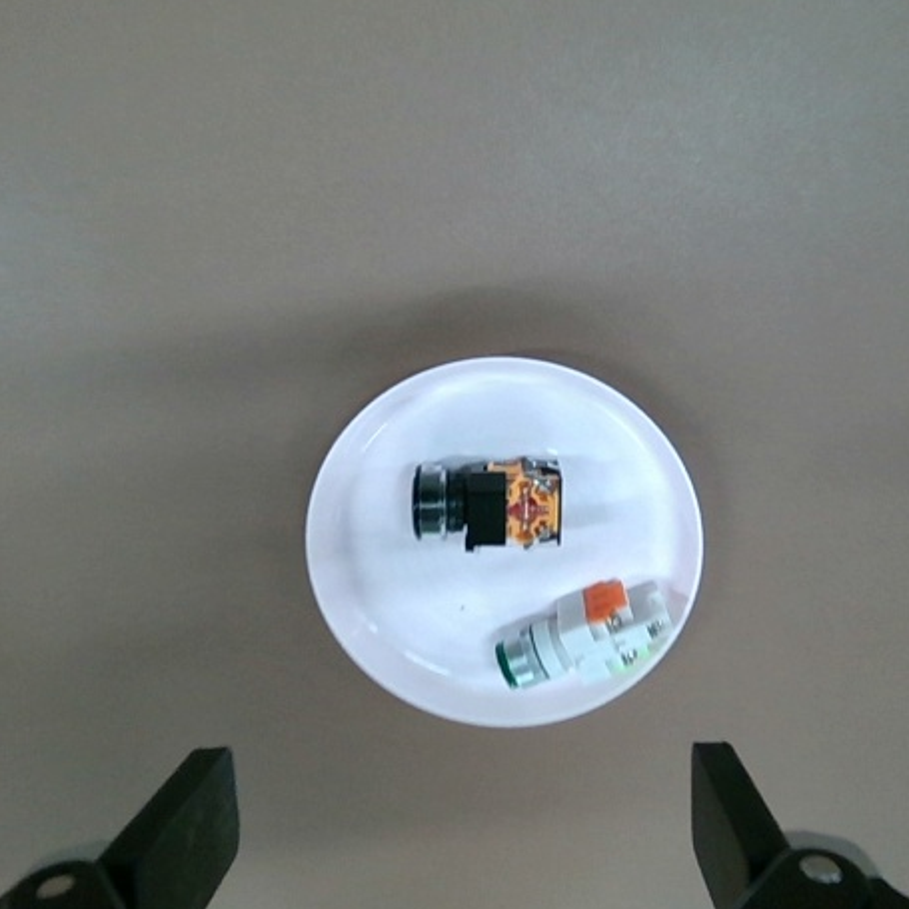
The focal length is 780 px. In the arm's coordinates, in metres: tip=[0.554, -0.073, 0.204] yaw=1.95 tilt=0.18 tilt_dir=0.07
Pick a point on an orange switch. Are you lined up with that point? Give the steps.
Orange switch: pixel (488, 504)
Going straight down, the gripper lands at: (507, 493)
Offset right in the picture: about -0.009 m
Offset up in the picture: about -0.004 m
Picture right, in the arm's axes = (cos(yaw), sin(yaw)) = (cos(1.95), sin(1.95)) = (-0.370, 0.929)
Picture up, in the arm's axes = (-sin(yaw), cos(yaw)) = (-0.929, -0.370)
Move = offset right * picture right + offset up * picture up = -0.009 * (-0.370, 0.929) + (-0.004) * (-0.929, -0.370) = (0.007, -0.007) m
Target = tip + move = (0.554, -0.073) + (0.007, -0.007) = (0.561, -0.080) m
Distance to move = sqrt(0.007^2 + (-0.007)^2) = 0.010 m
Lined up (within 0.02 m)? 0.010 < 0.02, so yes
